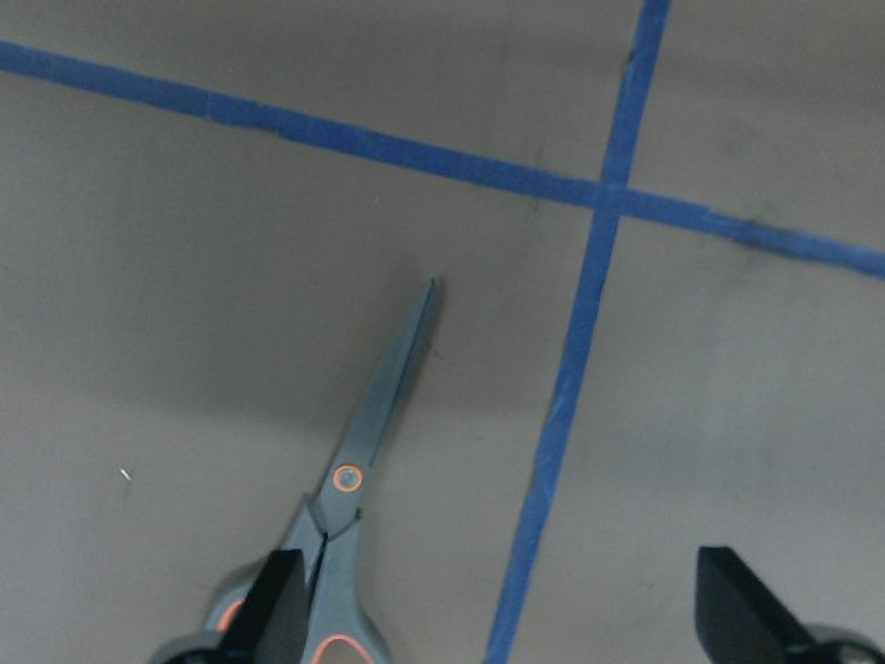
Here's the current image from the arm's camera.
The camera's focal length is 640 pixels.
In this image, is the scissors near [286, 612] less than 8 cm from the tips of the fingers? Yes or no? Yes.
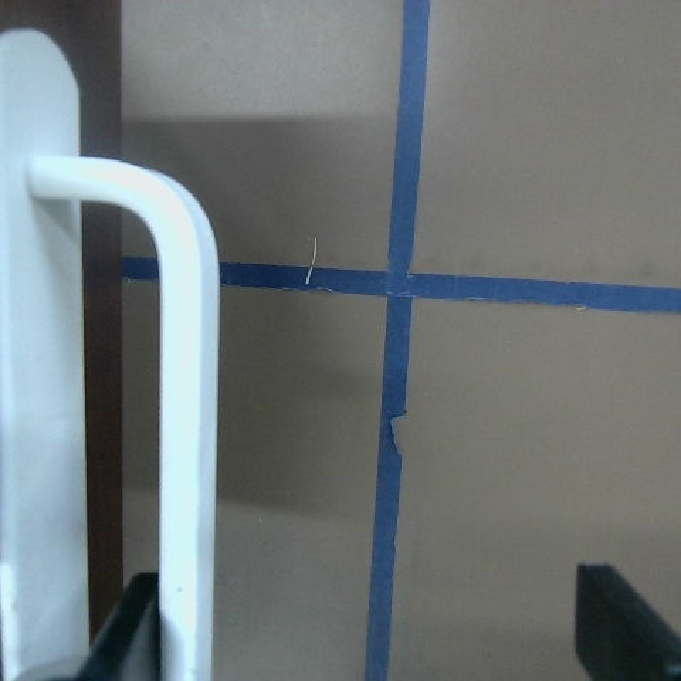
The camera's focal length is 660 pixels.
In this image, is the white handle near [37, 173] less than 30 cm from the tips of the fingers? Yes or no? Yes.
